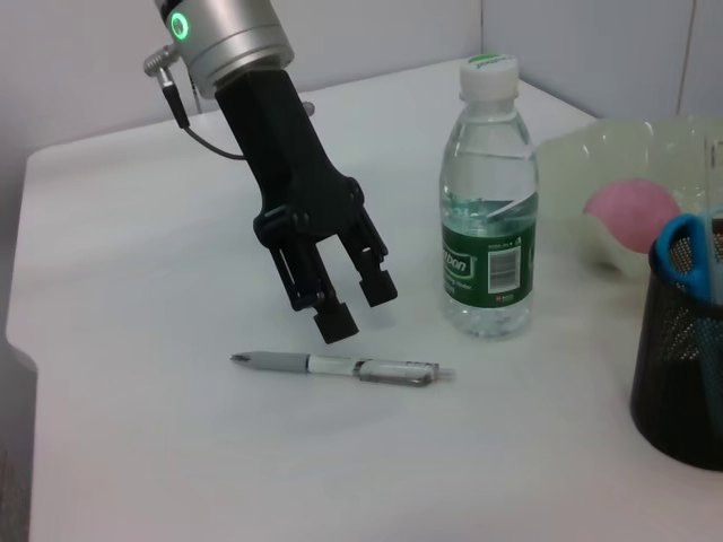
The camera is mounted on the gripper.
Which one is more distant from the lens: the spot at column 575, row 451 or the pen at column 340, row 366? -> Farther: the pen at column 340, row 366
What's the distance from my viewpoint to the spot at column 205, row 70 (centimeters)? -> 36.9cm.
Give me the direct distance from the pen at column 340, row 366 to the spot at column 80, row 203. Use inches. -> It's about 15.4in.
